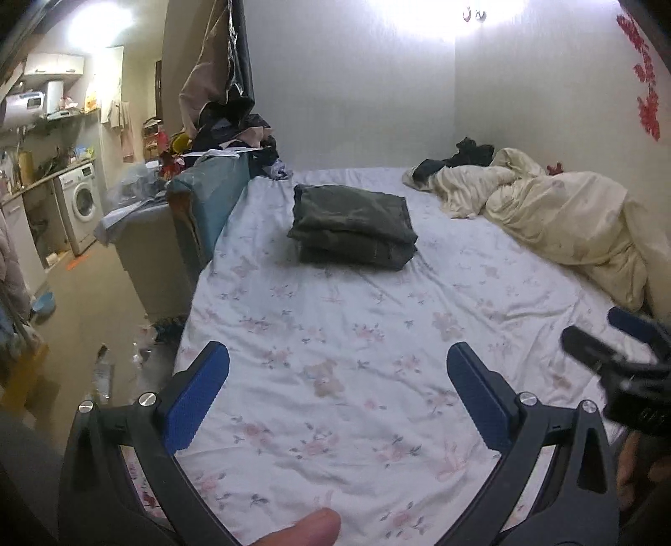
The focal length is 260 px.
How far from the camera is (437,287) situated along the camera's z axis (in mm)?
522

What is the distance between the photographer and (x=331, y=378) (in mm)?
329

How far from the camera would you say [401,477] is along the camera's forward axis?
0.677ft

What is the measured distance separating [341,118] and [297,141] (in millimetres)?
324

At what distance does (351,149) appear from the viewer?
1.584m

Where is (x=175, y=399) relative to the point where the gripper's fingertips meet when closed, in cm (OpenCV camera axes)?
(-5.2, 0.7, -6.7)

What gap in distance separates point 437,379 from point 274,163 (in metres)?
1.331

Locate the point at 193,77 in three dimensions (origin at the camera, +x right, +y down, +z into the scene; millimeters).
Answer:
(-723, -973, 881)

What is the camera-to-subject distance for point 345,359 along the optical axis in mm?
361

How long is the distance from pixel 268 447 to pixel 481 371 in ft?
0.847

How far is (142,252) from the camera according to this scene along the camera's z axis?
0.673 m

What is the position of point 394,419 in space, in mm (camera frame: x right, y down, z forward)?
(72, 185, 276)

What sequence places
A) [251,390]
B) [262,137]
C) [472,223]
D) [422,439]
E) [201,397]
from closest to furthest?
[201,397] → [422,439] → [251,390] → [472,223] → [262,137]

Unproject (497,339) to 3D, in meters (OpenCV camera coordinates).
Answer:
(0.285, 0.124, 0.382)

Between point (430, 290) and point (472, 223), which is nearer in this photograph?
point (430, 290)

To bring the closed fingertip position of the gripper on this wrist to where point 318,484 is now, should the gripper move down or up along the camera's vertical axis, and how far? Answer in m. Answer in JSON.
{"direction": "down", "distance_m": 0.189}

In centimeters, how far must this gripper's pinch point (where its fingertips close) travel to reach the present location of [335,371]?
23.6

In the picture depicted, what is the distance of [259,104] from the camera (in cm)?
131.5

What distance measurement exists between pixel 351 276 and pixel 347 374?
0.825 ft

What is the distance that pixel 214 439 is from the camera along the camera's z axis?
218 mm

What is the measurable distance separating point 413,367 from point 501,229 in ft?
2.293

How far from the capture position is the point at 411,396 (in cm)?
30.6

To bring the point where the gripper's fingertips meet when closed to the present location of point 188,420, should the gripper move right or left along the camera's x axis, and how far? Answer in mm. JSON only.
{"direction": "left", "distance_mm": 50}

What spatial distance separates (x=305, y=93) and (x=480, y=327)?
5.212 feet

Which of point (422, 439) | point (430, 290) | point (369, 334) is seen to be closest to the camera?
point (422, 439)

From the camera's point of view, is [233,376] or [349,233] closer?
[233,376]

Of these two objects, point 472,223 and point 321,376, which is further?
point 472,223
